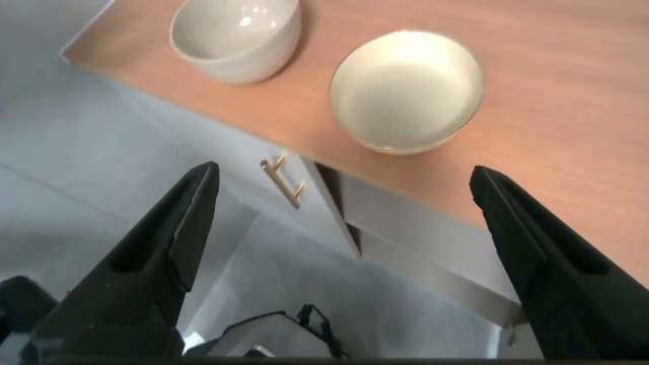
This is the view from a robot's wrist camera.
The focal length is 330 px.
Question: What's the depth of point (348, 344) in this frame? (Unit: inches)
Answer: That's 37.1 in.

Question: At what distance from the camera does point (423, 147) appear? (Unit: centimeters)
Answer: Estimated at 29.2 cm.

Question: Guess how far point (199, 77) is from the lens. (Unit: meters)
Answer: Depth: 0.447 m.

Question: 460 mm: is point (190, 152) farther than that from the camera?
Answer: Yes

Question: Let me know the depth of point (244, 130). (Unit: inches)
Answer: 15.7 in.

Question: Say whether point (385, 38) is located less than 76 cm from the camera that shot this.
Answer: Yes

